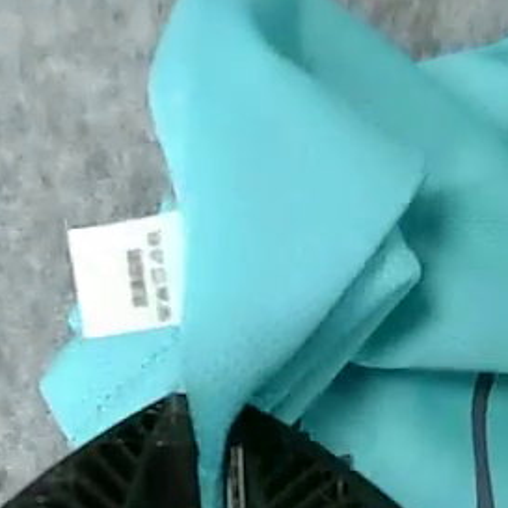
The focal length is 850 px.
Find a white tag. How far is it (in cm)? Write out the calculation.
Pixel: (125, 276)
Edge pixels: (120, 222), (139, 330)
Size in the image = √((139 - 120)² + (330 - 222)²) = 110 px
True size ≈ 1.9 cm
Distance = focal length × true size / size in the image = 850 × 1.9 / 110 = 14.7 cm
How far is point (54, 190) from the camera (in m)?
0.15
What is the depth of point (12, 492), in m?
0.15
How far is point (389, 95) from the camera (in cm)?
12.9
